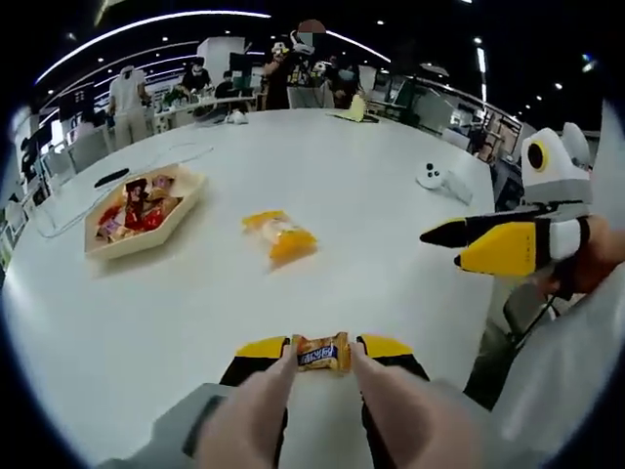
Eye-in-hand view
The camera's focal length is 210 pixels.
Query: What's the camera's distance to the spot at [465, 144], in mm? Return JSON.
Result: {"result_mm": 3440}
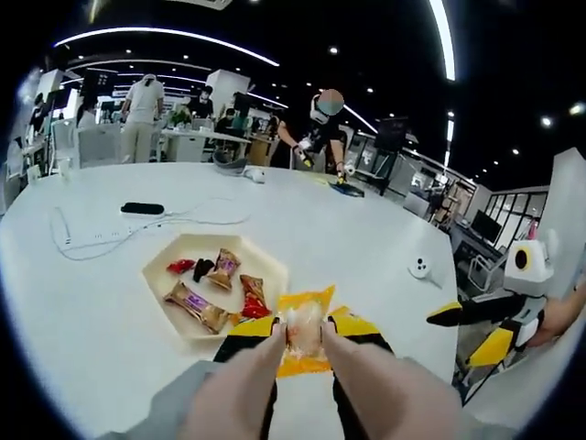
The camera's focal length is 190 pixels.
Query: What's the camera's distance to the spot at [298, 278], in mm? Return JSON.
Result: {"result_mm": 266}
